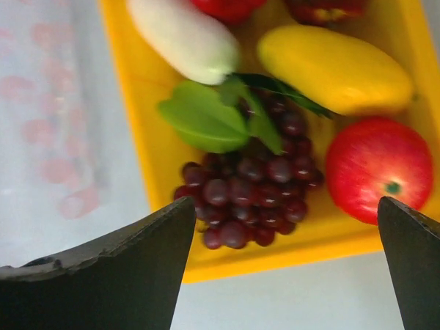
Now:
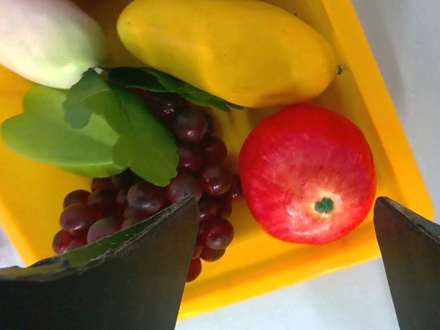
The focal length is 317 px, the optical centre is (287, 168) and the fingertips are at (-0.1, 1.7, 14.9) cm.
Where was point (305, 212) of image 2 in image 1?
[378, 191]
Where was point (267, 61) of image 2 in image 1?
[363, 81]
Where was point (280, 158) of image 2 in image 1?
[365, 147]
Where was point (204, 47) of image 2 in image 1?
[317, 66]
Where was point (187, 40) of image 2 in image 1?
[305, 60]
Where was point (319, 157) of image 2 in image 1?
[394, 151]
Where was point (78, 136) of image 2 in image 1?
[210, 117]
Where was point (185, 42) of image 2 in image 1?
[303, 61]
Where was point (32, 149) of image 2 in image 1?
[178, 122]
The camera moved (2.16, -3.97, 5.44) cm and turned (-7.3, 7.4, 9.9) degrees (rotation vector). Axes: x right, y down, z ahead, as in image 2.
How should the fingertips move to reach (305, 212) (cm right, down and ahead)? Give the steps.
Match in image 1: (378, 191)
Lens distortion: small
Without the rotation = (378, 191) rotated by (7.3, -7.4, -9.9) degrees = (334, 139)
Disparity in y = 139 − 212 = -73 px
Pixels from centre = 139 − 168 = -29 px
Depth = (focal length × move down − pixels from centre × move ahead) / disparity = (317 × (-3.97) − (-29) × 5.44) / (-73) = (-1258.49 − (-157.76)) / (-73) = -1100.73 / (-73) = 15.1 cm
Right of the camera = (x − centre x) × depth / focal length = (305 − 287) × 15.1 / 317 = 0.9 cm
Down from the camera = (y − centre y) × depth / focal length = (212 − 168) × 15.1 / 317 = 2.1 cm
Offset = (right, down, depth) − fingertips = (0.9, 2.1, 15.1) − (-0.1, 1.7, 14.9) = (1.0, 0.4, 0.2) cm
Would closing now pinch that exact spot? yes
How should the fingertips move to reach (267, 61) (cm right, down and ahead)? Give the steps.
Match in image 1: (363, 81)
Lens distortion: small
Without the rotation = (363, 81) rotated by (7.3, -7.4, -9.9) degrees = (304, 29)
Disparity in x = 304 − 267 = 37 px
Pixels from centre = 304 − 287 = 17 px
Depth = (focal length × move right − pixels from centre × move ahead) / disparity = (317 × 2.16 − 17 × 5.44) / 37 = (684.72 − 92.48) / 37 = 592.24 / 37 = 16.0 cm
Right of the camera = (x − centre x) × depth / focal length = (267 − 287) × 16.0 / 317 = -1.0 cm
Down from the camera = (y − centre y) × depth / focal length = (61 − 168) × 16.0 / 317 = -5.4 cm
Offset = (right, down, depth) − fingertips = (-1.0, -5.4, 16.0) − (-0.1, 1.7, 14.9) = (-0.9, -7.1, 1.1) cm
Would closing now pinch that exact spot? no
